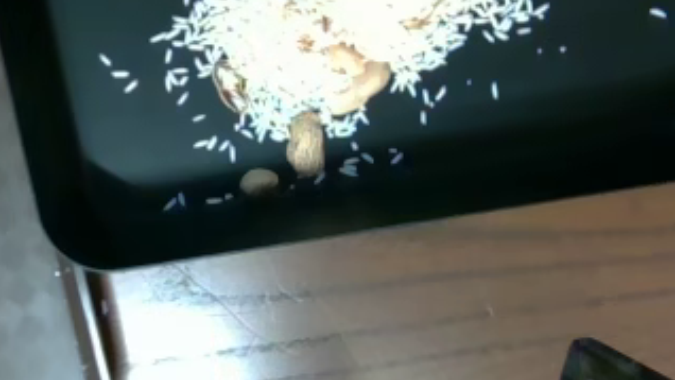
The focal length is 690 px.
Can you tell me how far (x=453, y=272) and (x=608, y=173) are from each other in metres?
0.072

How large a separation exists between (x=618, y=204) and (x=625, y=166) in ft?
0.076

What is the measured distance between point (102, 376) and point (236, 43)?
6.18 inches

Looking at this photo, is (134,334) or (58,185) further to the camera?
(134,334)

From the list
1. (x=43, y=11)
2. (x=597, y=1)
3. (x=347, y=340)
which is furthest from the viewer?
(x=347, y=340)

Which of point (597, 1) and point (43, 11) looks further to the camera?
point (597, 1)

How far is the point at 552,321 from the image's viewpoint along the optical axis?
0.319 meters

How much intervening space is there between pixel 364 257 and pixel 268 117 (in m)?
0.073

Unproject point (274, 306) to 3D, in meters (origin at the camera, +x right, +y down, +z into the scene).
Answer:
(-0.028, 0.051, 0.304)

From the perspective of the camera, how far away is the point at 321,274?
30.2 cm

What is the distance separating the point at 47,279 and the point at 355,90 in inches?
6.10

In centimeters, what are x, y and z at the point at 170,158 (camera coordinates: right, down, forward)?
(-7.0, -1.3, 28.1)

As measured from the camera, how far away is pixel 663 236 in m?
0.314

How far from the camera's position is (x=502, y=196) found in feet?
0.905

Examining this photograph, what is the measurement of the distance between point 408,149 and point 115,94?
0.401ft

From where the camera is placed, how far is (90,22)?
26.3 centimetres

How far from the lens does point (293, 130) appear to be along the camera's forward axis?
28.3cm

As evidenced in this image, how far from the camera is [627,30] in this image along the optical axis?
290 millimetres

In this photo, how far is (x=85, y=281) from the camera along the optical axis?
0.287 m

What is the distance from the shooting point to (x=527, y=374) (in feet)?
1.062

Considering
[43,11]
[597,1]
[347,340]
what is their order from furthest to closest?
[347,340]
[597,1]
[43,11]

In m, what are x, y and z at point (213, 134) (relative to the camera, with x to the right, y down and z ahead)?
(-0.051, -0.023, 0.280)
